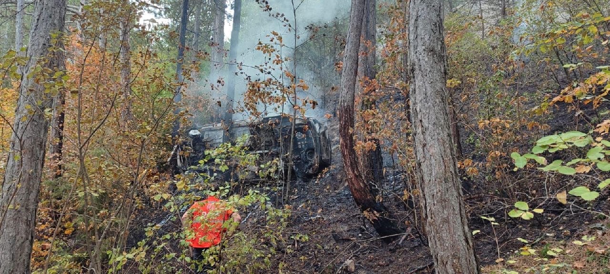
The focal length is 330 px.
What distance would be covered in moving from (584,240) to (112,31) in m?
6.68

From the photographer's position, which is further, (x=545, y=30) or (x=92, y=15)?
(x=545, y=30)

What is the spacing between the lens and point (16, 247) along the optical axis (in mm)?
4410

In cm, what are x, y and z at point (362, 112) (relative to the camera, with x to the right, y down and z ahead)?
(103, -44, 593)

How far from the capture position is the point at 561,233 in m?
4.69

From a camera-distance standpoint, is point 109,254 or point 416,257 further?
point 416,257

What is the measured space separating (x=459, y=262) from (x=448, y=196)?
1.93 ft

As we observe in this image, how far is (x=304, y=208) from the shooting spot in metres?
8.60

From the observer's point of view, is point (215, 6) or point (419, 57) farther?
point (215, 6)

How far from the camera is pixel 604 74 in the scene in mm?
2486

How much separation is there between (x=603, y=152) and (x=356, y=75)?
460 centimetres

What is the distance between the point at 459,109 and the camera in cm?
664

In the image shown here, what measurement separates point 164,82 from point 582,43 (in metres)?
5.19

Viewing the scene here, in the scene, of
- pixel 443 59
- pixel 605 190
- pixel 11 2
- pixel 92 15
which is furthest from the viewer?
pixel 11 2

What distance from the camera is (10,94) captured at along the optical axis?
9.20 metres

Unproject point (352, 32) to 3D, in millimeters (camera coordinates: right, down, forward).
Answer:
(908, -2011, 6387)

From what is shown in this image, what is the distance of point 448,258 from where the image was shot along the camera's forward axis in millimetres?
3021

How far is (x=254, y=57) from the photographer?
21.4 m

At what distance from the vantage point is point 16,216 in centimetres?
447

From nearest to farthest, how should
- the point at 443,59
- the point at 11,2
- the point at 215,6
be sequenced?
the point at 443,59 < the point at 11,2 < the point at 215,6

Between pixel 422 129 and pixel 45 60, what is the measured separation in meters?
4.40

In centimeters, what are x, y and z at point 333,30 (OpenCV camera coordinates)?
(149, -552, 1728)

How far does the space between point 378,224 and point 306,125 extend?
367 cm
